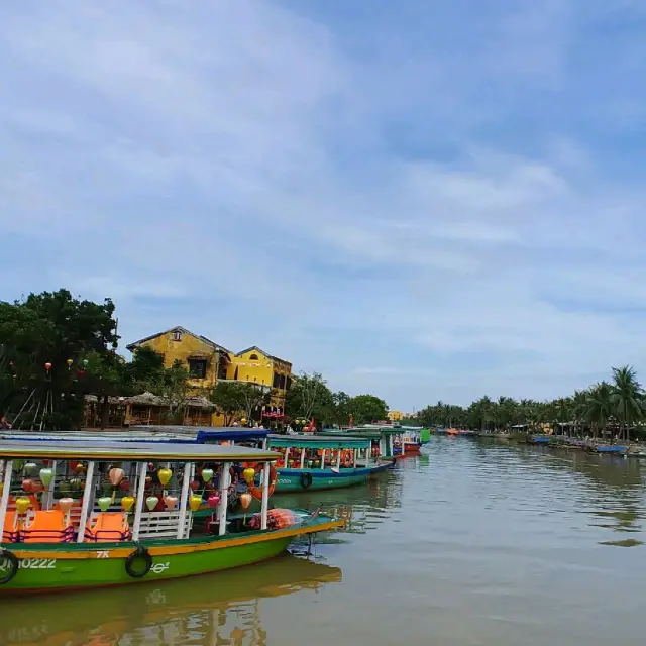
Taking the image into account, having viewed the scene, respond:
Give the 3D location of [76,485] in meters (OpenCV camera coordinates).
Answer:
(-4.76, 3.12, 11.73)

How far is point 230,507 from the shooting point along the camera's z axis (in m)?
13.0

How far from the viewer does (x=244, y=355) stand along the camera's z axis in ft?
167

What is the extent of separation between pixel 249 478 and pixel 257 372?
39.6 metres

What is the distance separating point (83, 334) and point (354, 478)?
14786 millimetres

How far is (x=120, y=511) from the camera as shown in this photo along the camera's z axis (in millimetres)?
10500

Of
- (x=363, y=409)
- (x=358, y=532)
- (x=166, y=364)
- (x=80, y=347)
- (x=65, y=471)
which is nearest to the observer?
(x=65, y=471)

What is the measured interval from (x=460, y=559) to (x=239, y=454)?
5262 millimetres

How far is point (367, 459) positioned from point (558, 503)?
315 inches

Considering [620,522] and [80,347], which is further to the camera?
[80,347]

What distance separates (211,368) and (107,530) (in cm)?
3808

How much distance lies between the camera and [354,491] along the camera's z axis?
21.9 m

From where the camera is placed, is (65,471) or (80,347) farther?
(80,347)

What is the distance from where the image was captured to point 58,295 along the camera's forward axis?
27.9m

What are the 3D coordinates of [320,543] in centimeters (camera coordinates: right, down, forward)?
(-5, 468, 1293)

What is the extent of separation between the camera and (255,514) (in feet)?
37.8

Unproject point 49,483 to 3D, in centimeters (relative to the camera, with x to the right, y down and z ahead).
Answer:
(-442, 261, 985)

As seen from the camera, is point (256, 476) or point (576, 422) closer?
point (256, 476)

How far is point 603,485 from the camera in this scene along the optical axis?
2791cm

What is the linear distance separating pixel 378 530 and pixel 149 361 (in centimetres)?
3236

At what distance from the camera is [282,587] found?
9984 millimetres

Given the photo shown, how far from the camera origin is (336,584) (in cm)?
1025

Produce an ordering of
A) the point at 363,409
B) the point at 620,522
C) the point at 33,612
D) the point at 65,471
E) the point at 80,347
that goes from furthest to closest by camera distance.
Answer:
the point at 363,409 → the point at 80,347 → the point at 620,522 → the point at 65,471 → the point at 33,612
